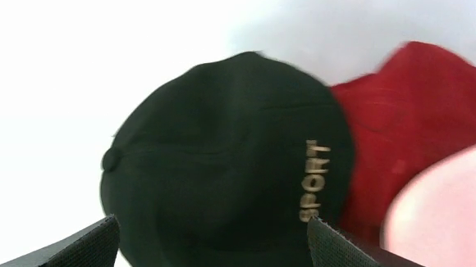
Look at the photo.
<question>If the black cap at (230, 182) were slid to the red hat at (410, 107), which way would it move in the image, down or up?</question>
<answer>up</answer>
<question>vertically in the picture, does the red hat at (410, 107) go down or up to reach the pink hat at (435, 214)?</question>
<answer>down</answer>
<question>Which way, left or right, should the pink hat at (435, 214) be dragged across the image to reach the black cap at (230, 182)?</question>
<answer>left</answer>
